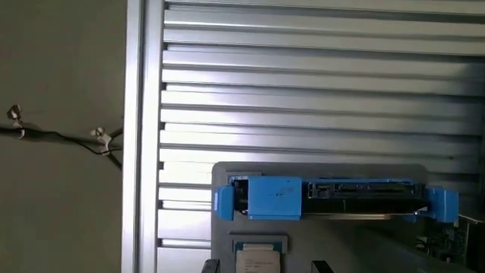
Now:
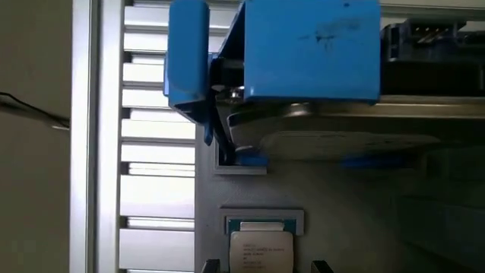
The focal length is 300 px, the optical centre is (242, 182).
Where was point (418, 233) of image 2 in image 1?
[364, 253]
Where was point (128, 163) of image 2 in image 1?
[162, 201]
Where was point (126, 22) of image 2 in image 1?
[162, 101]
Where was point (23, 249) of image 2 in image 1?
[40, 253]
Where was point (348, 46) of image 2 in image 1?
[288, 198]
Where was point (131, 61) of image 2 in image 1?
[165, 128]
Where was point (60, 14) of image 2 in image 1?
[76, 37]
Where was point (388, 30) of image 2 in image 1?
[308, 184]
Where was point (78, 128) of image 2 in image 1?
[128, 176]
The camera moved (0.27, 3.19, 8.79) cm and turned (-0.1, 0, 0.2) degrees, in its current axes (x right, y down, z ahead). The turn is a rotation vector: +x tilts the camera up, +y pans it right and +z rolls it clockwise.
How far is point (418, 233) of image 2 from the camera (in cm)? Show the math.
Match in image 1: (364, 253)
Lens distortion: small
With the camera's turn undone = (364, 253) rotated by (0.1, 0, -0.2) degrees = (364, 252)
Shift in x = 364 − 418 = -54 px
Pixels from centre = 364 − 242 = 122 px
Depth = (focal length × move right − pixels from centre × move ahead) / shift = (300 × 0.27 − 122 × 8.79) / (-54) = (81 − 1072.38) / (-54) = -991.38 / (-54) = 18.4 cm
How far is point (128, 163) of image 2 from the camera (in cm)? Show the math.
Match in image 1: (162, 201)
Lens distortion: small
With the camera's turn undone = (162, 201) rotated by (0.1, 0, -0.2) degrees = (162, 201)
Shift in y = 201 − 163 = 38 px
Pixels from centre = 201 − 182 = 19 px
Depth = (focal length × move down − pixels from centre × move ahead) / shift = (300 × 3.19 − 19 × 8.79) / 38 = (957 − 167.01) / 38 = 789.99 / 38 = 20.8 cm
